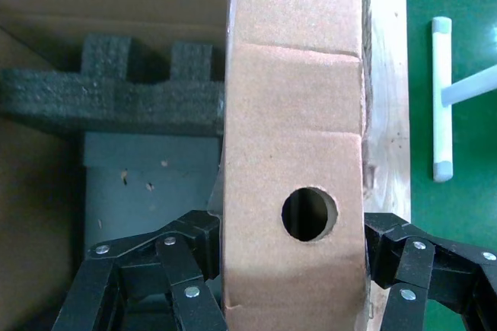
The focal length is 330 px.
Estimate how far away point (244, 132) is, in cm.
11.6
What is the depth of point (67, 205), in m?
0.446
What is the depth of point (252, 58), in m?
0.118
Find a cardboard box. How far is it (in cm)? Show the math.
Location: (296, 62)
Opposite edges: (224, 170), (361, 171)
Span in the image = √((361 - 224)² + (171 - 170)²) = 137 px
Physical span ≈ 5.0 cm
Depth = focal length × physical span / span in the image = 330 × 5.0 / 137 = 12.0 cm
